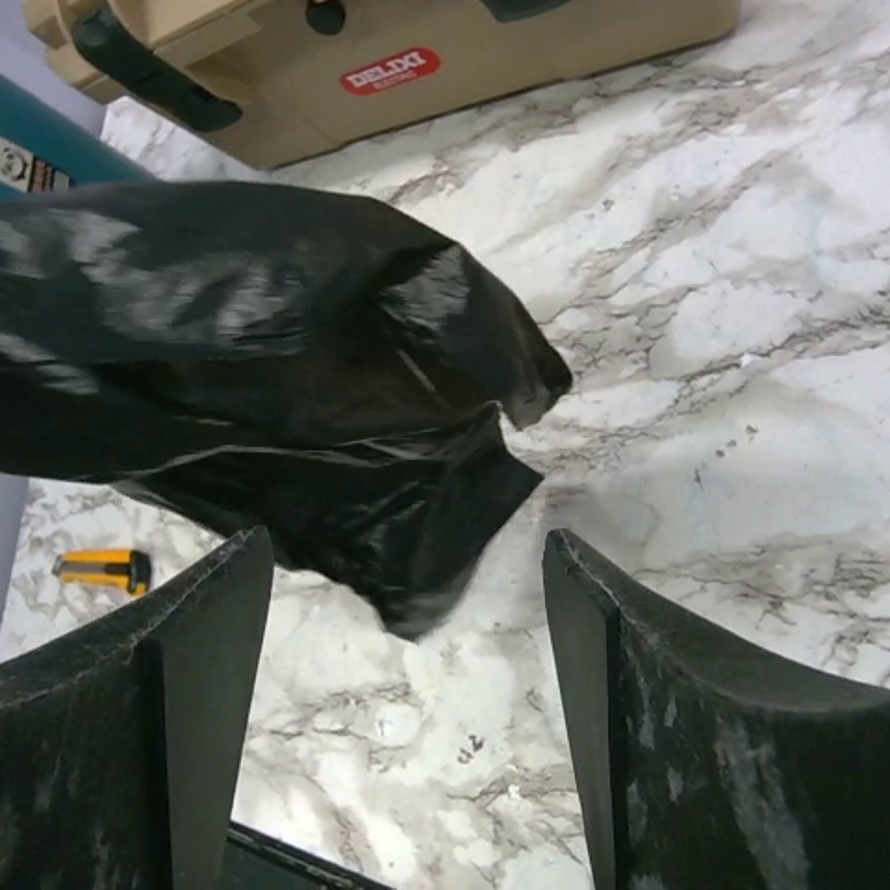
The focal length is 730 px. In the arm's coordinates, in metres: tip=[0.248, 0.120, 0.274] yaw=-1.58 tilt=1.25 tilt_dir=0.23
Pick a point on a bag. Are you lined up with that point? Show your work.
Bag: pixel (243, 362)
Where the gripper would land if lowered vertically: (731, 619)
Error right in the picture ~ -0.050 m
Error up in the picture ~ 0.054 m
Picture right, in the arm's axes = (cos(yaw), sin(yaw)) = (cos(-1.58), sin(-1.58)) = (-0.009, -1.000)
Picture up, in the arm's axes = (-sin(yaw), cos(yaw)) = (1.000, -0.009)
Move = error right * picture right + error up * picture up = -0.050 * (-0.009, -1.000) + 0.054 * (1.000, -0.009) = (0.054, 0.050) m
New position = tip + move = (0.248, 0.120) + (0.054, 0.050) = (0.302, 0.170) m
Length of the move = sqrt(0.054**2 + 0.050**2) = 0.074 m
Lined up (within 0.02 m)? 0.074 >= 0.02, so no
